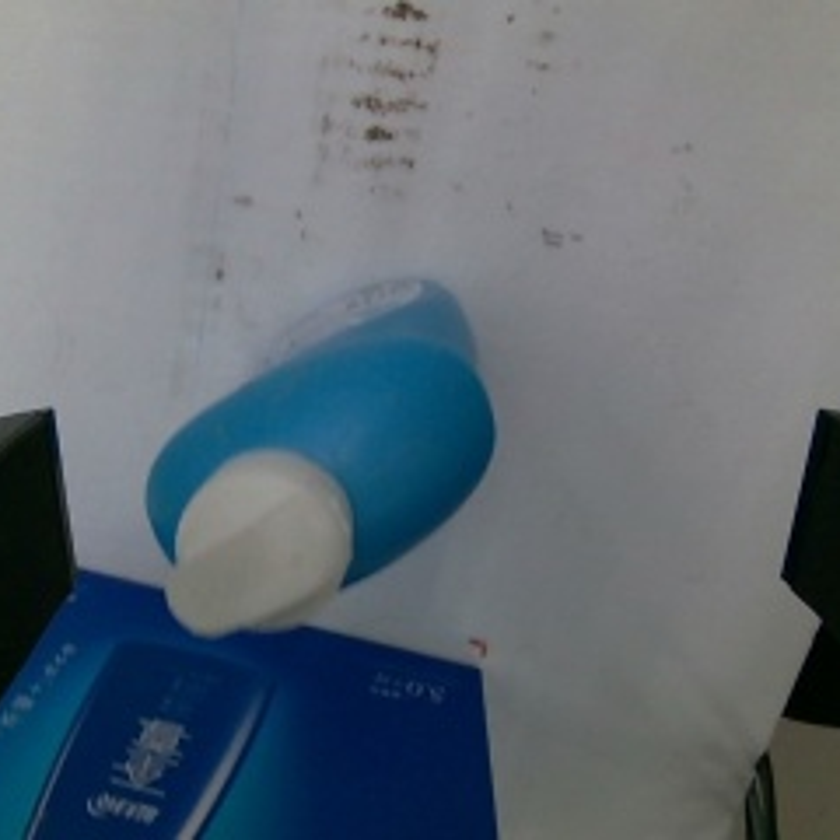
Prompt: I need the box seen at [162, 733] at the blue bottle. Do I move it left or right in the picture?
Response: right

Prompt: to bring the blue bottle to the box seen at [162, 733], closer to camera or farther from camera?
Response: farther

Prompt: Vertically in the frame, which direction is the box seen at [162, 733] from the blue bottle: down or up?
Response: down

Prompt: camera-relative depth of the white cap seen at [264, 530] versus the box seen at [162, 733]: closer or farther?
Response: closer

Prompt: For the box seen at [162, 733] to reach the white cap seen at [264, 530], which vertical direction in the image does it need to move?
Response: up

